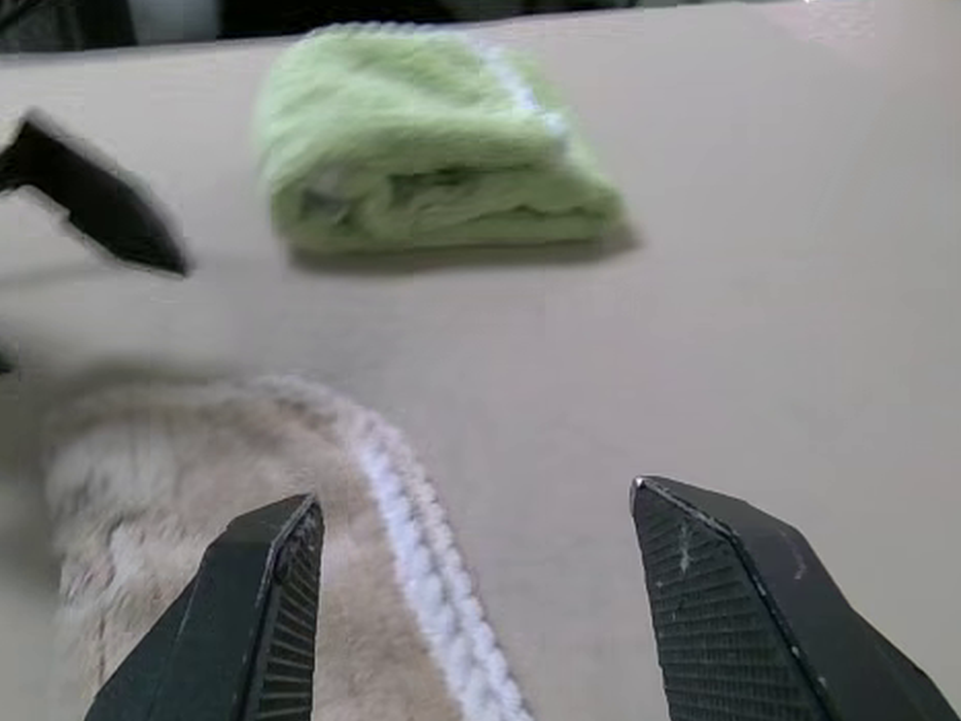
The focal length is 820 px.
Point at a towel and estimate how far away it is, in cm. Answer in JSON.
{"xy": [410, 136], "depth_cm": 34.1}
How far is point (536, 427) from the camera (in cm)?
28.9
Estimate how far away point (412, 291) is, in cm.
35.1
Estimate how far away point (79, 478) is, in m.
0.256
